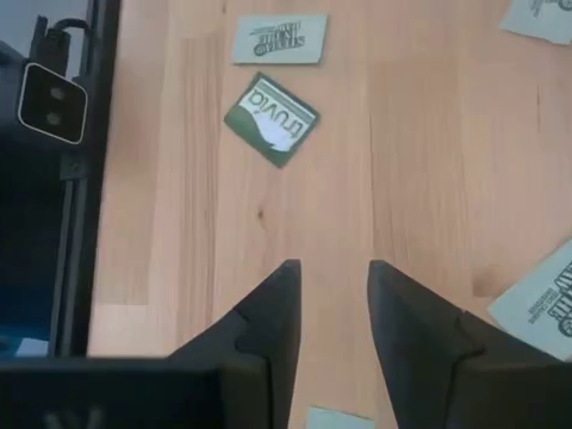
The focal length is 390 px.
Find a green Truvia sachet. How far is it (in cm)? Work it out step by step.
Pixel: (272, 117)
Opposite edges: (250, 146), (291, 94)
Apparent size = √((291 - 250)² + (146 - 94)²) = 66 px
True size ≈ 3.9 cm
Depth = focal length × true size / apparent size = 390 × 3.9 / 66 = 23.0 cm
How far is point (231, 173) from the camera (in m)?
0.239
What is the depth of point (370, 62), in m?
0.221
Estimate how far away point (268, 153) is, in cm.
23.1
